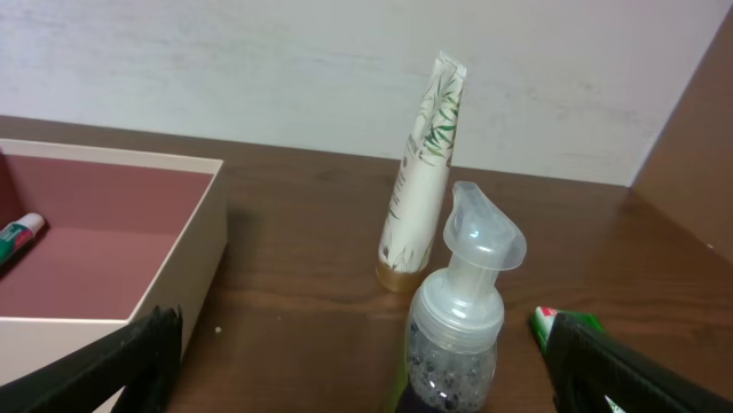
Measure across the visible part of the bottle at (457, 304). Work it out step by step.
True size ~ 4.1 cm
Opposite edges: (416, 293), (503, 316)
Size in the image = sqrt((503 - 416)**2 + (316 - 293)**2) = 90 px
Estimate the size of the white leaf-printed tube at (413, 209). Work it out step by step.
True size ~ 20.7 cm
Opposite edges: (394, 291), (451, 58)
Size in the image = sqrt((451 - 394)**2 + (291 - 58)**2) = 240 px
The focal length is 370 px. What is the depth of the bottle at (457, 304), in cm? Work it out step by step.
Depth = focal length * true size / size in the image = 370 * 4.1 / 90 = 16.9 cm
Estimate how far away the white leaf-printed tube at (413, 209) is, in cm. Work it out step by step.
Depth = focal length * true size / size in the image = 370 * 20.7 / 240 = 31.9 cm
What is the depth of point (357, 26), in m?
0.518
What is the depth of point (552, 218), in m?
0.526
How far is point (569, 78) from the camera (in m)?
0.571
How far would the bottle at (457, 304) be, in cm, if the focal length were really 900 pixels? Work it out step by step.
Depth = focal length * true size / size in the image = 900 * 4.1 / 90 = 41.0 cm
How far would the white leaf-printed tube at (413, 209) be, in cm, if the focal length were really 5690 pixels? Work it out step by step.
Depth = focal length * true size / size in the image = 5690 * 20.7 / 240 = 490.8 cm
